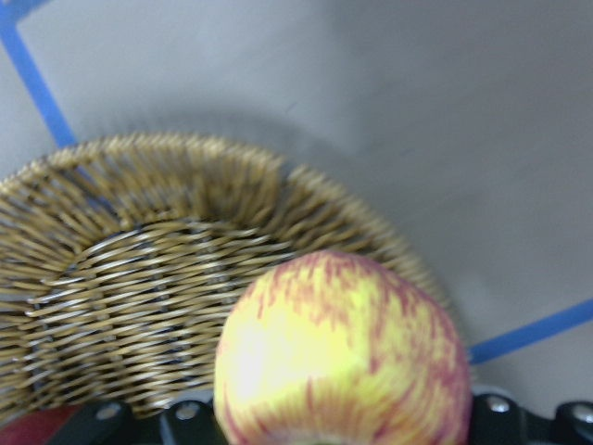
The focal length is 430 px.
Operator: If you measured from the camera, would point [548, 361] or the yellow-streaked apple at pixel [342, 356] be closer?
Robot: the yellow-streaked apple at pixel [342, 356]
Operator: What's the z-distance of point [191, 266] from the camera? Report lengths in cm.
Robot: approx. 20.3 centimeters
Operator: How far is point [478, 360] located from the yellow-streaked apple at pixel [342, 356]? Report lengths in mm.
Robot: approx. 137 millimeters
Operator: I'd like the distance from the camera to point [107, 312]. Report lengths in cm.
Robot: approx. 20.9 centimeters
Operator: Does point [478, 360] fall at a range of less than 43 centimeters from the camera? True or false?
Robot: true
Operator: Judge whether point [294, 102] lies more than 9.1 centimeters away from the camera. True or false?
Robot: true
